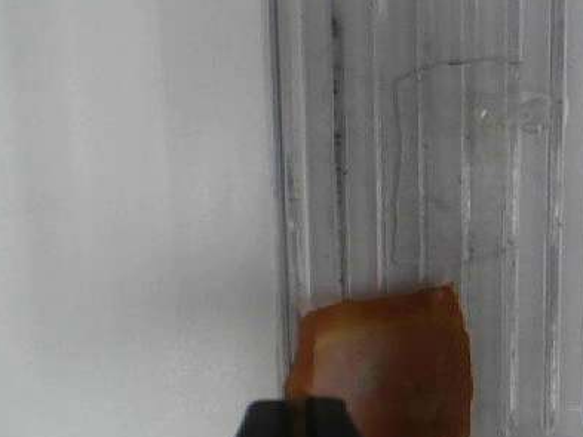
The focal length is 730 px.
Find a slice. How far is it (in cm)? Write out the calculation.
Location: (390, 356)
Endpoints: (286, 392), (470, 363)
Size in pixels = √((470 - 286)² + (392 - 363)²) = 186 px
Actual size ≈ 4.8 cm
Distance = focal length · actual size / size in pixels = 730 · 4.8 / 186 = 18.8 cm
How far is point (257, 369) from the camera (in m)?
0.195
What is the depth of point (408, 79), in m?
0.185
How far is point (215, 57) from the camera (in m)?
0.182
